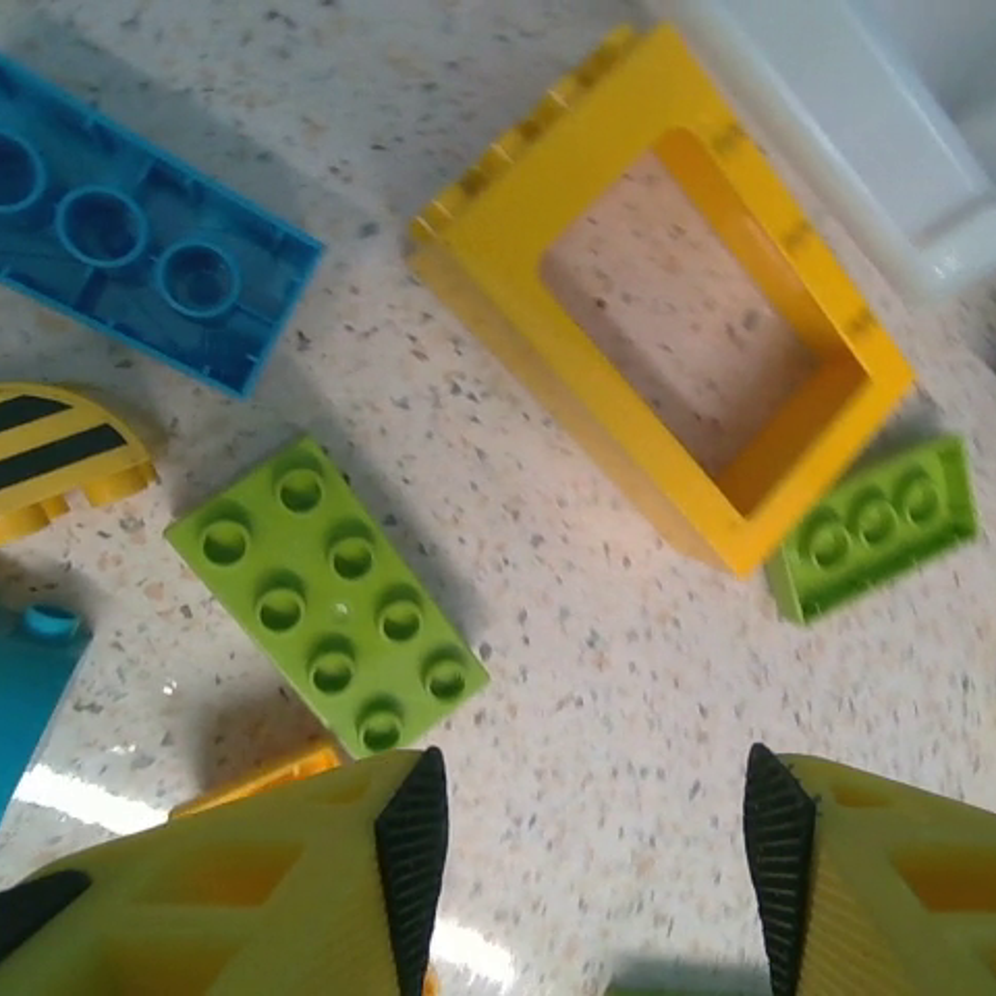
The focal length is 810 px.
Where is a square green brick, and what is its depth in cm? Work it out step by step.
Location: (285, 548)
Edge pixels: (236, 483), (424, 728)
Size in pixels = sqrt((424 - 236)^2 + (728 - 483)^2) = 309 px
Real size ≈ 6.2 cm
Distance = focal length * real size / size in pixels = 810 * 6.2 / 309 = 16.3 cm
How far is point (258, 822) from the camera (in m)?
0.070
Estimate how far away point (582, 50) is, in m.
0.180
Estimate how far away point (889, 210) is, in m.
0.180
